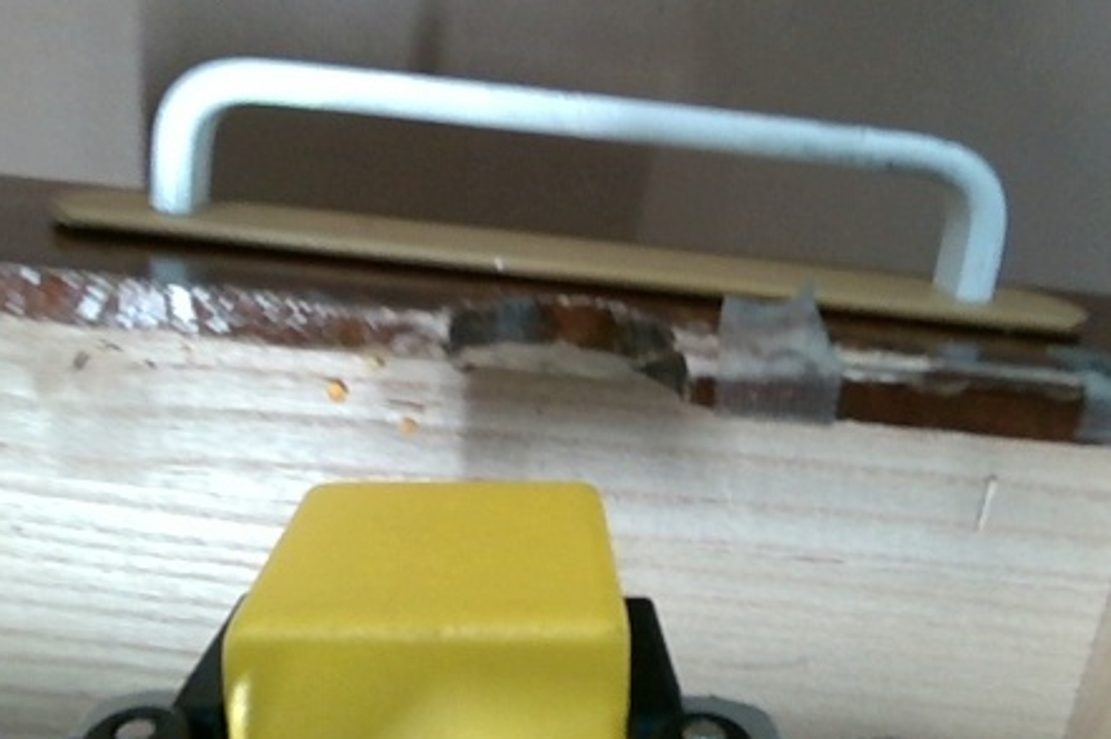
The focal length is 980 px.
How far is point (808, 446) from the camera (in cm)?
23.5
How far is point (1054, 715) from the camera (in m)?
0.257
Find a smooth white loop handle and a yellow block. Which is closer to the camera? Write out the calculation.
Smooth white loop handle: at (204, 91), depth ≈ 18.6 cm
Yellow block: at (428, 632), depth ≈ 11.8 cm
Depths: 11.8 < 18.6
Closer to the camera: yellow block
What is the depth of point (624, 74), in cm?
32.7
